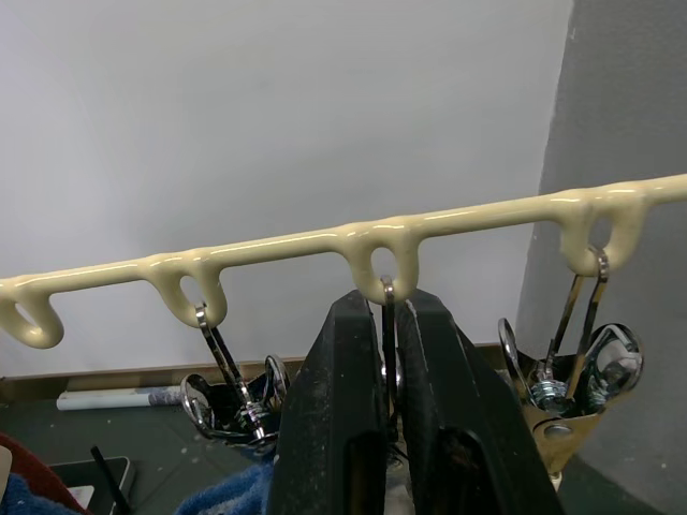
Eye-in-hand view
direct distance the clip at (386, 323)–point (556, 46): 814 millimetres
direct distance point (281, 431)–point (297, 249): 44 millimetres
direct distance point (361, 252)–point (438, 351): 29 millimetres
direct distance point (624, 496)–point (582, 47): 867 millimetres
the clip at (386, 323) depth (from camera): 88 millimetres
